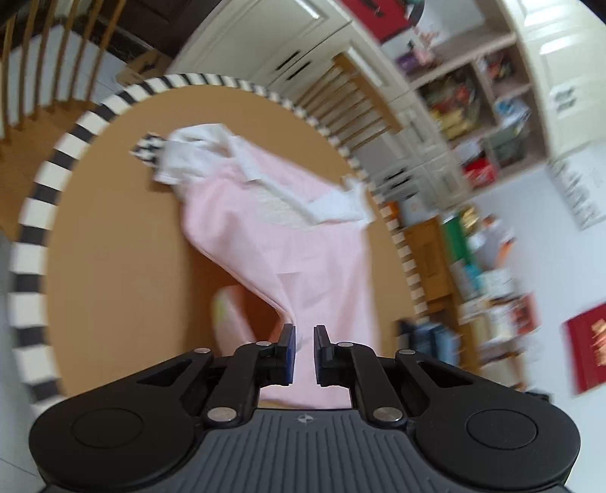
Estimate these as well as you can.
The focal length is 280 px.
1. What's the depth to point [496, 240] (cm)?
From where the picture was taken, point [496, 240] is about 100.8 cm away.
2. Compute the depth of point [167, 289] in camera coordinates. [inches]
The z-distance from the camera to point [167, 289] is 10.6 in.
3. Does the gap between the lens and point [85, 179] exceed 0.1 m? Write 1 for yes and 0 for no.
1
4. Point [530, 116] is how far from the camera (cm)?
From where the picture was taken, point [530, 116] is about 105.8 cm away.
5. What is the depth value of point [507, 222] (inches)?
Point [507, 222] appears at a camera distance of 51.3 in.
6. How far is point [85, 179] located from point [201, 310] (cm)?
The 3D distance between point [85, 179] and point [201, 310] comes to 19.8 cm.
